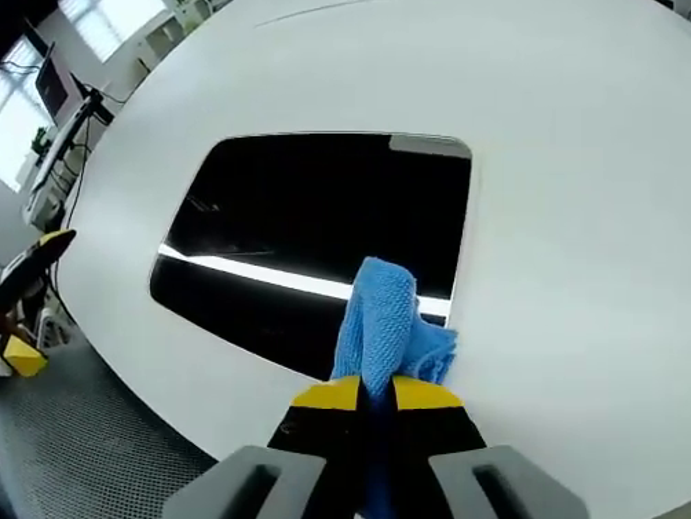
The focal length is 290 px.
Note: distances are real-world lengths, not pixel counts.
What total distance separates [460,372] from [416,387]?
0.043 meters

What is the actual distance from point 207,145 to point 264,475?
29.5 centimetres

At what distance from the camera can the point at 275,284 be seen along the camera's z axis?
16.5 cm

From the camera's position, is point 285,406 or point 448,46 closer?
point 285,406

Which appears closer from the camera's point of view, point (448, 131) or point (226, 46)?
point (448, 131)

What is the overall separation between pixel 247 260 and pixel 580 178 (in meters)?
0.223

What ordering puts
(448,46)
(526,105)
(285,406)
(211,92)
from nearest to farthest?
(285,406) → (526,105) → (448,46) → (211,92)

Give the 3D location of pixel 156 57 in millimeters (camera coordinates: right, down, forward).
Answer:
(-2850, -2918, 2792)

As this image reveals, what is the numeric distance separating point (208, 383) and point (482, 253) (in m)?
0.182

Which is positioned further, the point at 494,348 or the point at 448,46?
the point at 448,46

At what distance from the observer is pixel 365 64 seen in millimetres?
238

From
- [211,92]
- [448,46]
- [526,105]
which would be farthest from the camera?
[211,92]

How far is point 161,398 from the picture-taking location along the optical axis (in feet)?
0.550

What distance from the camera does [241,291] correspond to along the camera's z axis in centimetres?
17.1

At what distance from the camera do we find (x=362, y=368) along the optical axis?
4.24 inches

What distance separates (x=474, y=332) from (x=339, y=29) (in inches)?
15.14

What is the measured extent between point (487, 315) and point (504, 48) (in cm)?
26.4

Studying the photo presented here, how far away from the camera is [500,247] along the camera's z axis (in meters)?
0.138

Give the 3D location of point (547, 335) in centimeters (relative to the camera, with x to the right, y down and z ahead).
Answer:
(9.9, 3.9, 11.5)

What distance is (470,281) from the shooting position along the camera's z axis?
0.137 meters

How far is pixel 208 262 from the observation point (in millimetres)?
189

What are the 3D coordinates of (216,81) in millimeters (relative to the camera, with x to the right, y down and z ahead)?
(-191, -254, 333)

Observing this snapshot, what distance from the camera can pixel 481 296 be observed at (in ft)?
0.436
